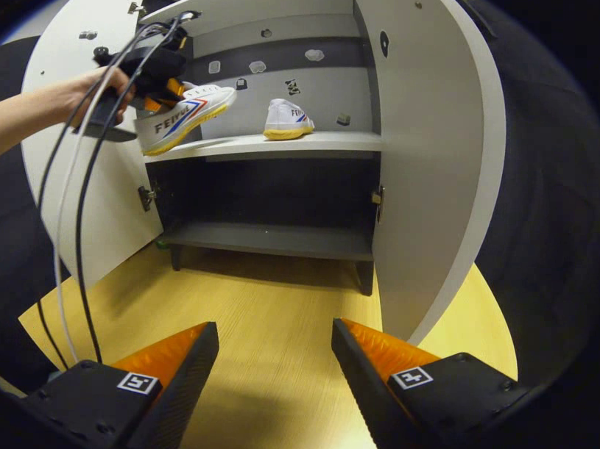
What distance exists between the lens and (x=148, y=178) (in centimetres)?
41.5

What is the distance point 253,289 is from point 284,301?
81 mm

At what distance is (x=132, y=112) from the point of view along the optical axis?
0.332 metres

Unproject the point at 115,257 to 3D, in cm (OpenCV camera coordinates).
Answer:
(-34.2, 7.3, 33.5)

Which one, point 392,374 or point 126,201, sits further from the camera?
point 126,201

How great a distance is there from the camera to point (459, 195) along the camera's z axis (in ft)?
0.358

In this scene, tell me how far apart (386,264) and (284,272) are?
300 mm

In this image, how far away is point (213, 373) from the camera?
11.23 inches

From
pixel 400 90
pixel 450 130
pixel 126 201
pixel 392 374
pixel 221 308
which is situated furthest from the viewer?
pixel 221 308

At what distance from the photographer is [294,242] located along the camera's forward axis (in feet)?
1.441

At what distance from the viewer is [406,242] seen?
8.22 inches

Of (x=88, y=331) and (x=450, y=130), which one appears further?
(x=88, y=331)

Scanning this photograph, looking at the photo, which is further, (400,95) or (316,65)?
(316,65)

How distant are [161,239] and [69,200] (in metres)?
0.250

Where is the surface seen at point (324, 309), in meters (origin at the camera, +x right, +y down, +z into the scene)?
(0.051, 0.184, 0.426)

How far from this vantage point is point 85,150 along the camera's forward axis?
0.243 m

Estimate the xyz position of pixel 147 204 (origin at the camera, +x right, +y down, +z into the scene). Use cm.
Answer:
(-31.7, -4.7, 41.6)

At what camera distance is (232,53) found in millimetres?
476

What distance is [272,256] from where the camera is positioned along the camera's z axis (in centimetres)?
59.7

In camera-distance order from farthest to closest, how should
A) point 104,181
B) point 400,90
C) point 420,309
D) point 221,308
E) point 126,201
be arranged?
point 221,308, point 126,201, point 104,181, point 400,90, point 420,309

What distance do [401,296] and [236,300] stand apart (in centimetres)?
35.2

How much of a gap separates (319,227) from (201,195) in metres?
0.385

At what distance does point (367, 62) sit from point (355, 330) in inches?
22.62
